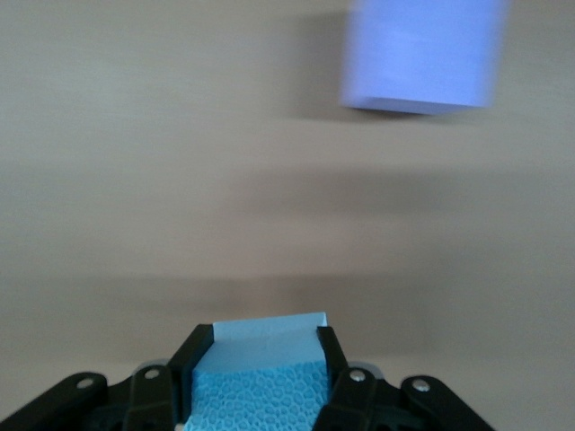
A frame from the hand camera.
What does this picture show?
A black robot gripper holds a light blue block with a bumpy-textured face above a plain pale surface, with another, more violet-blue block near the top edge.
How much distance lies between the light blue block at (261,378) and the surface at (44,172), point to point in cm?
20.8
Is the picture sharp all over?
No, parts are blurry.
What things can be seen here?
Two blocks, black gripper fingers with screws, pale surface.
